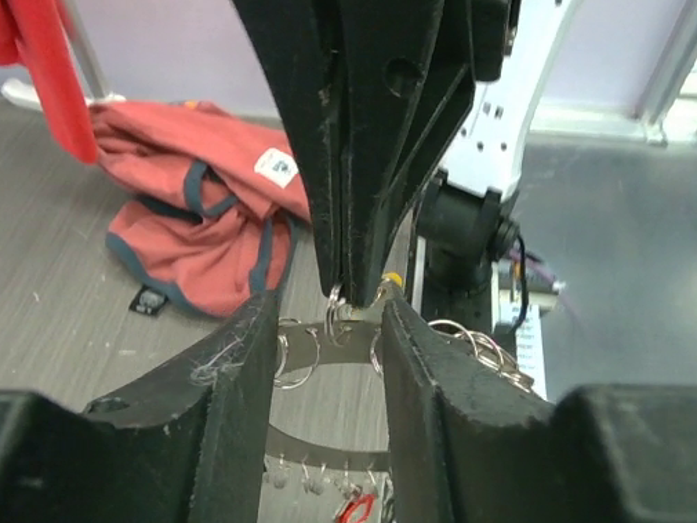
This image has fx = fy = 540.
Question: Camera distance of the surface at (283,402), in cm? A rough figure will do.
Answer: 50 centimeters

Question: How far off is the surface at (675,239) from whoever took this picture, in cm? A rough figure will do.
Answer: 60 centimeters

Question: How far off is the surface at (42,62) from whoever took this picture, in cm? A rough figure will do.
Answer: 46 centimeters

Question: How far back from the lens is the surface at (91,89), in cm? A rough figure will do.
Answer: 70 centimeters

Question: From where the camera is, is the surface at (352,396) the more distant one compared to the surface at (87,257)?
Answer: nope

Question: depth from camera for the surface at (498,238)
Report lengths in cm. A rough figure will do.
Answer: 46 centimeters

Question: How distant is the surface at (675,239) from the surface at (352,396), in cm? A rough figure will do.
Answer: 40 centimeters

